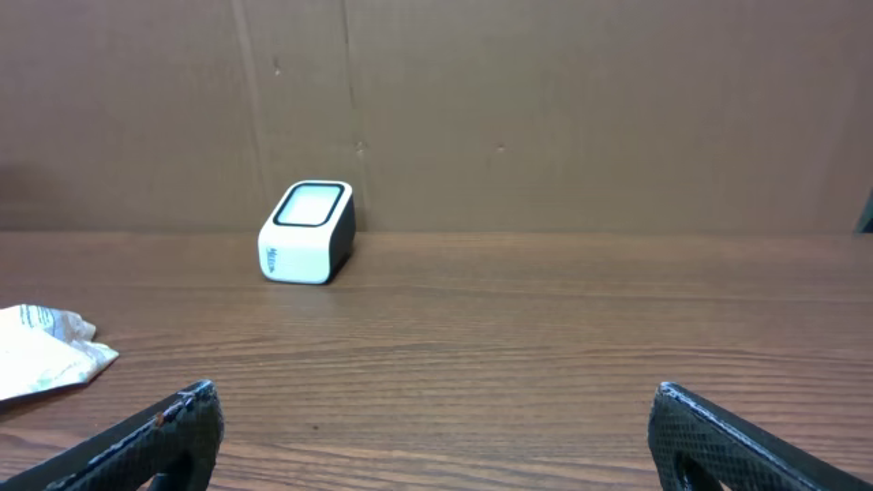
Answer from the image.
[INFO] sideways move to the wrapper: 33 cm to the left
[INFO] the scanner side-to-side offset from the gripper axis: 15 cm to the left
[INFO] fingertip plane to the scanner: 39 cm
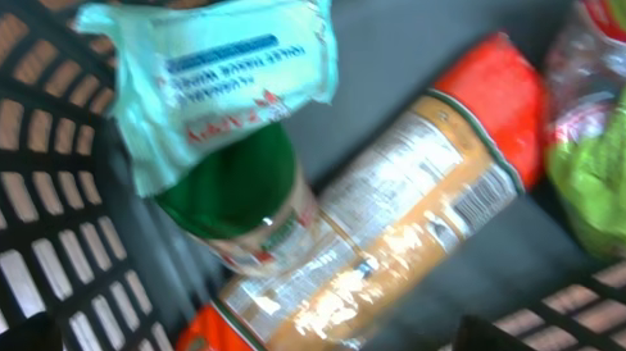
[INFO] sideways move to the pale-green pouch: 1 cm to the left
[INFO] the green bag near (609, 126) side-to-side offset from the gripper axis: 19 cm to the right
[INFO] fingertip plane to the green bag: 14 cm
